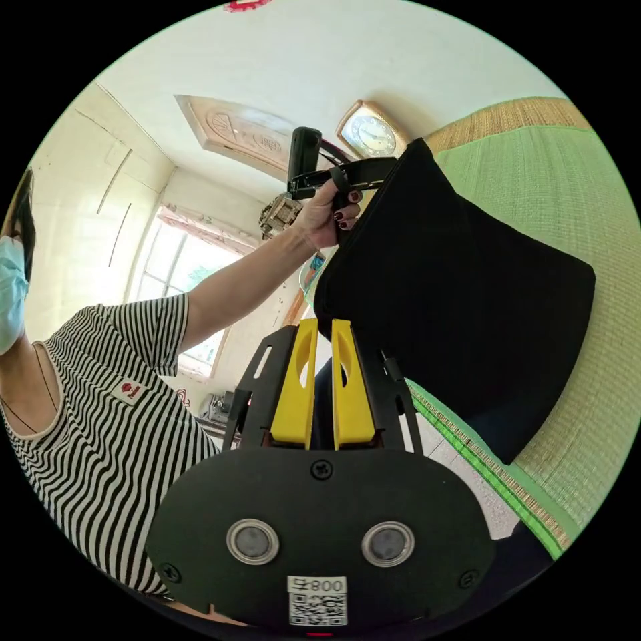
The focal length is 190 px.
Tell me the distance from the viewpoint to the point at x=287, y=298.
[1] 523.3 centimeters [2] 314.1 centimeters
2
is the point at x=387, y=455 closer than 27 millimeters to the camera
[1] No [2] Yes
1
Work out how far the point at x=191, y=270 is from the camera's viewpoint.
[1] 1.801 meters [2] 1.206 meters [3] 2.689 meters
3
